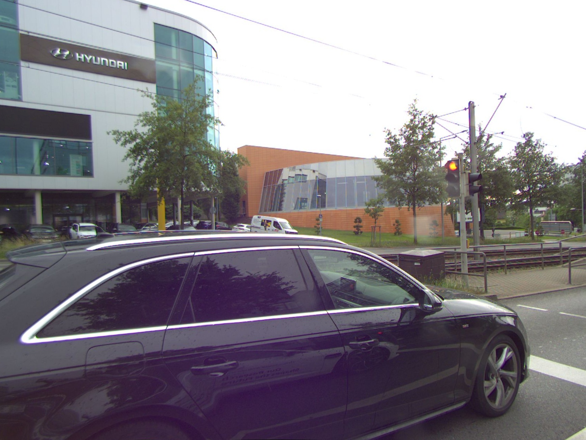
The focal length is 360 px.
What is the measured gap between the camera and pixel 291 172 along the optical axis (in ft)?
194

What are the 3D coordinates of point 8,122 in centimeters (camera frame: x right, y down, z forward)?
(-2194, -723, 2705)

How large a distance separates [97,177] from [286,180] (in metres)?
33.3

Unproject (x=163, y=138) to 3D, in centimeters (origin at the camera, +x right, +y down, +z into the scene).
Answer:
(-846, -506, 2316)

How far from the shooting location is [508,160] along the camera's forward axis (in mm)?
51809

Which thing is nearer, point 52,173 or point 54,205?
point 52,173

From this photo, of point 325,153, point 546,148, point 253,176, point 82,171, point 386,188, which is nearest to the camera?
point 82,171

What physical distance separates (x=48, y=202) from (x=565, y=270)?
41.9 m

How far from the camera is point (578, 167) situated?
61.0m

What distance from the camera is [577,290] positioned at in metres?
8.66

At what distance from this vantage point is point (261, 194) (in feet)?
214

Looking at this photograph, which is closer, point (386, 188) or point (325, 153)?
point (386, 188)

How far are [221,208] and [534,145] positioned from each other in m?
46.5

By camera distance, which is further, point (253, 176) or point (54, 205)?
point (253, 176)

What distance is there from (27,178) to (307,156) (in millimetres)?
50947

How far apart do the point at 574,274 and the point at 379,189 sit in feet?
81.2

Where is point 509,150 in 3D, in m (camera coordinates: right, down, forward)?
(29.52, -9.03, 50.61)

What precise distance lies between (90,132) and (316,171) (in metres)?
33.6

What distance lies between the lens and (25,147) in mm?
27766

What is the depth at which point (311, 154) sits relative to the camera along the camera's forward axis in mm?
72584

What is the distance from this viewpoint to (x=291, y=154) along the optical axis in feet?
228

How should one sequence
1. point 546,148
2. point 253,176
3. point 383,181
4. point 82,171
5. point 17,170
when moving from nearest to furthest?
point 17,170 → point 82,171 → point 383,181 → point 546,148 → point 253,176

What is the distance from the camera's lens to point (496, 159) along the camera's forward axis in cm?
4327
